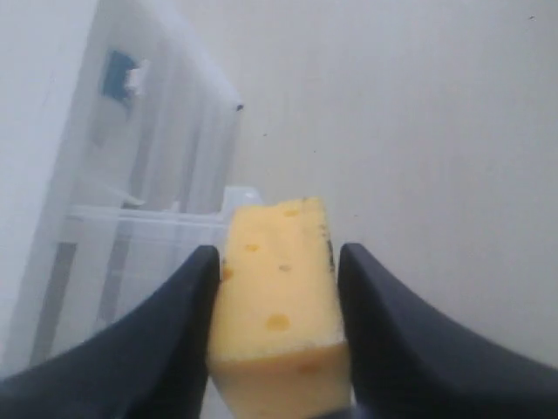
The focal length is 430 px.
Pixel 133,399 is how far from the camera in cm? That's 5.3 cm.
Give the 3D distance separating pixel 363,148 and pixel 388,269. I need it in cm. It comes to 12.6 cm.
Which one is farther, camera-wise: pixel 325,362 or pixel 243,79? Pixel 243,79, it's more distant.
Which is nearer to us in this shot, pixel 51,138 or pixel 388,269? Pixel 51,138 is in front.
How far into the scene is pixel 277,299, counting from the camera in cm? Maybe 10.6 cm.
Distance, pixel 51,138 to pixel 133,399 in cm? Around 23.8 cm, point to point.
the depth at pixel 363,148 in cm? The camera is 44.4 cm from pixel 363,148.
